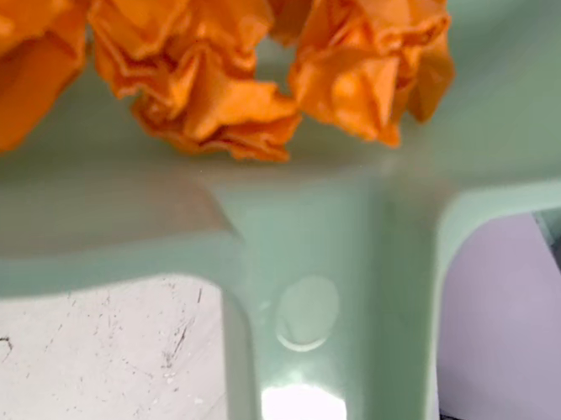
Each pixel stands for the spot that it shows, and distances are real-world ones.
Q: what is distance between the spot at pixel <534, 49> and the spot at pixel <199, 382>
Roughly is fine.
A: 41 centimetres.
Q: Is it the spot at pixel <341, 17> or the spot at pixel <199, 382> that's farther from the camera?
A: The spot at pixel <199, 382>.
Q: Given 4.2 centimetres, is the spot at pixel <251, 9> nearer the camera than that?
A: No.
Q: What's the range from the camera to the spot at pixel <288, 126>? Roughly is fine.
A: 8 centimetres.
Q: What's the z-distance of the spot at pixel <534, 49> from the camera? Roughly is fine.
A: 10 centimetres.
